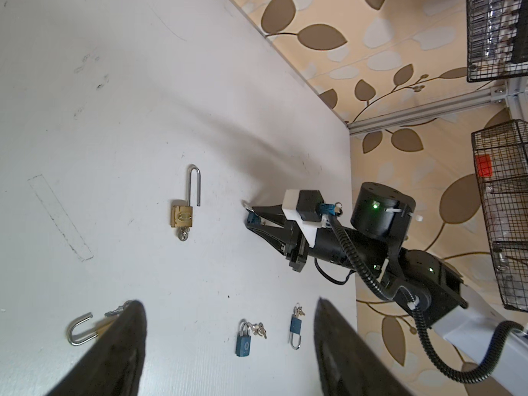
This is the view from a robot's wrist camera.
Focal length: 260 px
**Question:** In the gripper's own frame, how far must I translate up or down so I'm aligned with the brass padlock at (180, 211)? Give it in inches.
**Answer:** It's 4.2 inches down in the gripper's frame.

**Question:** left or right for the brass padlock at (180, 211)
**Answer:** For the brass padlock at (180, 211), it's left.

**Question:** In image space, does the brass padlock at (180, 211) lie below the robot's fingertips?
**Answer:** No.

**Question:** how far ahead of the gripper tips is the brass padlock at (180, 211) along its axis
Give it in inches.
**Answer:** It's 8.4 inches.

